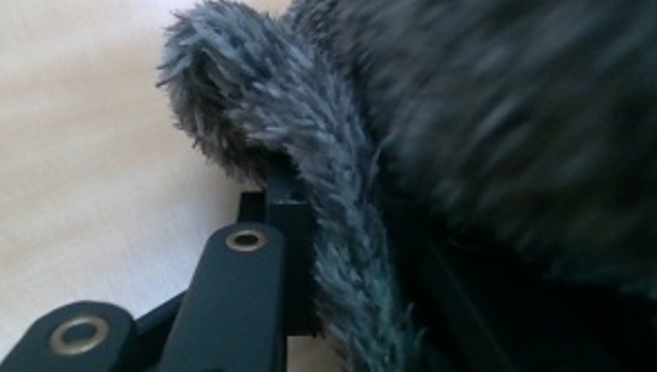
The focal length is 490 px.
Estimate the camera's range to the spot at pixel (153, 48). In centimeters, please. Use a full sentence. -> The camera sees the spot at pixel (153, 48) at a depth of 16.7cm.
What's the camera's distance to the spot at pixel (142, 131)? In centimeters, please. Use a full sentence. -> The spot at pixel (142, 131) lies at roughly 15.1cm from the camera.
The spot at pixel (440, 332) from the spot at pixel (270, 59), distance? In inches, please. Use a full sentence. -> The segment joining the spot at pixel (440, 332) and the spot at pixel (270, 59) has a length of 2.3in.
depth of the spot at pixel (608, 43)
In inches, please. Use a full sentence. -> The camera is separated from the spot at pixel (608, 43) by 2.1in.
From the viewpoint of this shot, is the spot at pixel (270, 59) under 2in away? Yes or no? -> no
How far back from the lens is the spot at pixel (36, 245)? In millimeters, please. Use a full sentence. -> The distance between the lens and the spot at pixel (36, 245) is 132mm.
